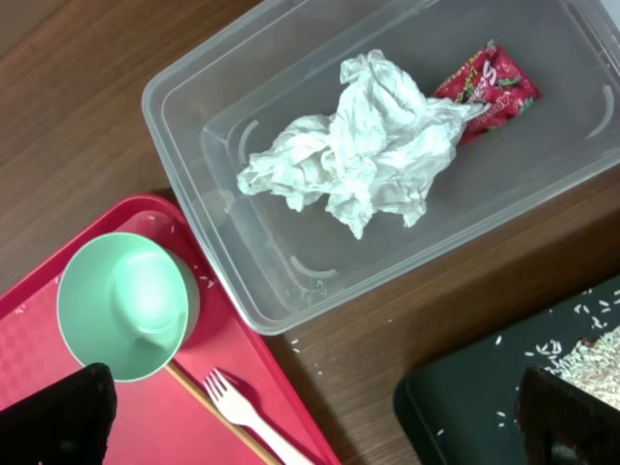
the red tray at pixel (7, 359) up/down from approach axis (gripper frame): down 0.213 m
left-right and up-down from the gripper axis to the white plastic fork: left 0.070 m, down 0.211 m
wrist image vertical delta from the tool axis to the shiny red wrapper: up 0.044 m
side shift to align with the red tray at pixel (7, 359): left 0.304 m
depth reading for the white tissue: 0.305 m
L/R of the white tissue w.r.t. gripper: right
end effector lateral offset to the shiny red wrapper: right 0.127 m
